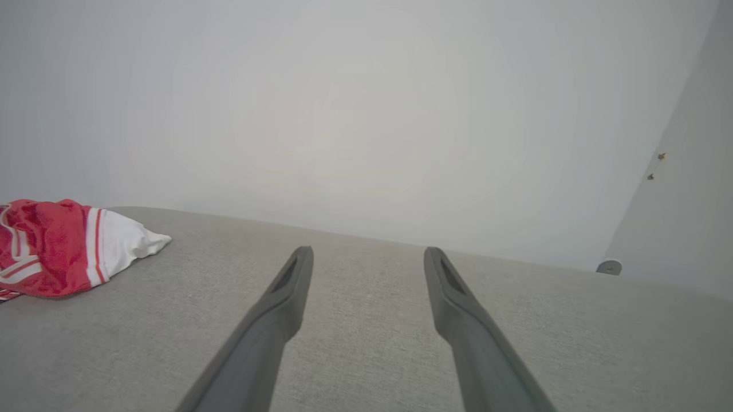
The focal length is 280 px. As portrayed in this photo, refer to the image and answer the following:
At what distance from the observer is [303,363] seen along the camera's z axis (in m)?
0.231

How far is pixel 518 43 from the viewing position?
1.263 feet

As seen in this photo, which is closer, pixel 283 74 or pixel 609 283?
pixel 609 283

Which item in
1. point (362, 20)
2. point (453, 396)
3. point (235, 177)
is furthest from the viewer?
point (235, 177)

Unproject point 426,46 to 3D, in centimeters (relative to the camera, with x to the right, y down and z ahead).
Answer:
(9.2, -23.5, 41.3)

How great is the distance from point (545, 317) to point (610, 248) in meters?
0.322

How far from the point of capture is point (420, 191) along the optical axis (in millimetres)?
515

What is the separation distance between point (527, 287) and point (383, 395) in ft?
0.708

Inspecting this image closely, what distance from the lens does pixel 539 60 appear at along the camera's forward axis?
15.27 inches

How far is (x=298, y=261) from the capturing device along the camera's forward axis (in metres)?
0.096

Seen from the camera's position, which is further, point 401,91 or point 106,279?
point 401,91

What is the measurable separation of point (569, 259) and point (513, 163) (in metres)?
0.219

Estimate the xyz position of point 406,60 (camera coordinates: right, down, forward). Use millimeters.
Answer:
(64, -220, 428)

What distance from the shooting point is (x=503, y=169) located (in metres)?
0.463

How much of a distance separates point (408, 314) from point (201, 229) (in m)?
0.338

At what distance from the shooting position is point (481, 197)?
49.3 centimetres

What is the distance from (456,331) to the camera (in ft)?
0.247

